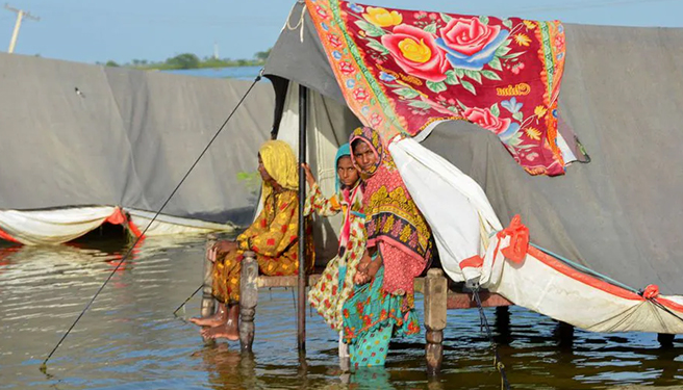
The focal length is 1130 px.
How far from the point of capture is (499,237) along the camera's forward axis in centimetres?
613

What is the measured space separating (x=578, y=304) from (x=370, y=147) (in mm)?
1477

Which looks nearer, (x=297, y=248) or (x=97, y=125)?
(x=297, y=248)

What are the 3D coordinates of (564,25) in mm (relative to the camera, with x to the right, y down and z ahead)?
(1452, -1103, 7341)

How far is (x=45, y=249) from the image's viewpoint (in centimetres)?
1427

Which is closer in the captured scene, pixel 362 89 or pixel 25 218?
pixel 362 89

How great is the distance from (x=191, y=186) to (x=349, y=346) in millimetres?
9838

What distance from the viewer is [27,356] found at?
7.56 m

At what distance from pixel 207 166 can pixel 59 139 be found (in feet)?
7.58

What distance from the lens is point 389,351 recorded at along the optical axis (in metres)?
7.47

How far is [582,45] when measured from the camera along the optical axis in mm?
7271

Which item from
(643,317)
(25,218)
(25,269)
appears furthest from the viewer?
(25,218)

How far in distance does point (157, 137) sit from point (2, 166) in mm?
2473

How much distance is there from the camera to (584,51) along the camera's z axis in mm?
7251

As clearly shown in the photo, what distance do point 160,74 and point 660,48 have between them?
10.8m

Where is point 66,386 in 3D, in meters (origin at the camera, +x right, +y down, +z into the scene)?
(-1.62, 1.13, 6.62)

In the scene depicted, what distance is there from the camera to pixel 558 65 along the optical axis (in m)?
7.15

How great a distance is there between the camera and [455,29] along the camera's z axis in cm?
722

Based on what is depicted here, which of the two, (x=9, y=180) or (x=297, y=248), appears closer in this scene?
(x=297, y=248)

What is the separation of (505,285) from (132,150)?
10.5 meters

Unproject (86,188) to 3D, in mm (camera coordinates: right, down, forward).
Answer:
(-3396, -83, 15042)

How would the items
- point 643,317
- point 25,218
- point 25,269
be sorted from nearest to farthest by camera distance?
1. point 643,317
2. point 25,269
3. point 25,218

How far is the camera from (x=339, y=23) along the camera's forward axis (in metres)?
6.93
